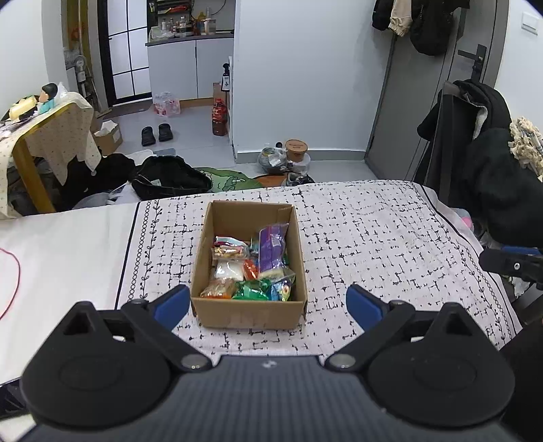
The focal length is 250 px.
the purple pack grip opening: 47 mm
distance from the open cardboard box near [249, 215] to the patterned bedspread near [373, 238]: 278 mm
depth order the purple pack vs the black bag - farther: the black bag
